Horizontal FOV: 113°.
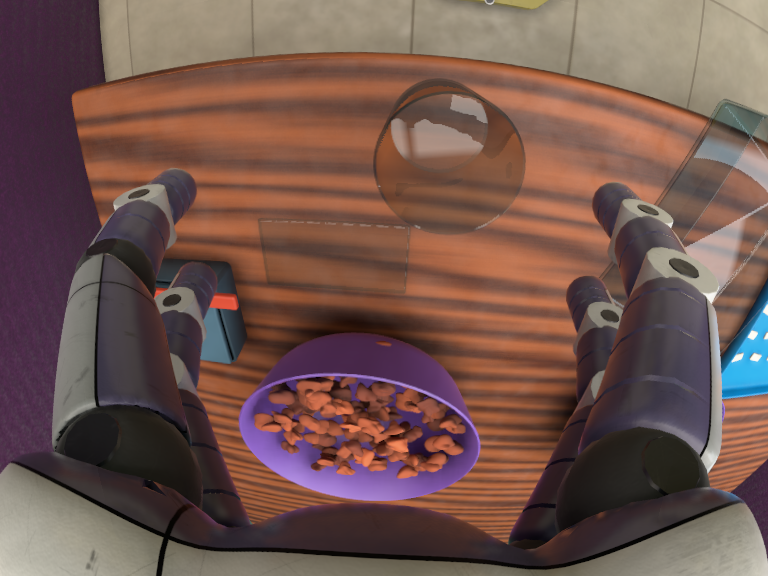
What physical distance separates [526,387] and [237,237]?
0.456 meters

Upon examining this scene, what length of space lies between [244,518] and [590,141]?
1.340 ft

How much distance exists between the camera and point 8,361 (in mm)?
699

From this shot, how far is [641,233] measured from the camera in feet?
0.410

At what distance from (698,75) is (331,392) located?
1372 millimetres

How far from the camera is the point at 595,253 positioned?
410 mm

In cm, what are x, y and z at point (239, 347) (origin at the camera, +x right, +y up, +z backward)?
(-19.4, -8.0, -49.4)

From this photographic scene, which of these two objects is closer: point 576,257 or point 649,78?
point 576,257

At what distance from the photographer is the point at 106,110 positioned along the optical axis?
1.119 ft

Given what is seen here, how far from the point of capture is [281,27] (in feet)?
2.925

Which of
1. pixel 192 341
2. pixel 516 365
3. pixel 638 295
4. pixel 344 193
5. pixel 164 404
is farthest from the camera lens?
pixel 516 365

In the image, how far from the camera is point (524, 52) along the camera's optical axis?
88.8cm

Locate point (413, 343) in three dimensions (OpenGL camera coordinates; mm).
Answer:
(39, -73, -511)

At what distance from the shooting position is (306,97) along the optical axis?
13.27 inches

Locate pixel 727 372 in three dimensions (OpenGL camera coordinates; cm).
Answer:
(63.4, -15.6, -51.0)

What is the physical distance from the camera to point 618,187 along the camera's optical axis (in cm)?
16.6

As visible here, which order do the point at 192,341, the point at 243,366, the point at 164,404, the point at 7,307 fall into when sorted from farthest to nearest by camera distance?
the point at 7,307 → the point at 243,366 → the point at 192,341 → the point at 164,404

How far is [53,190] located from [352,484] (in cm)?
114.9

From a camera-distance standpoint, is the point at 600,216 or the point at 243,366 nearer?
the point at 600,216

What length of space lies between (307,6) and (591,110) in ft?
2.951

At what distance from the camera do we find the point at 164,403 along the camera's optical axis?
0.065 metres

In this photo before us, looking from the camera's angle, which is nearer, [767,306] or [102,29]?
[767,306]

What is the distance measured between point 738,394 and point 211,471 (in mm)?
873
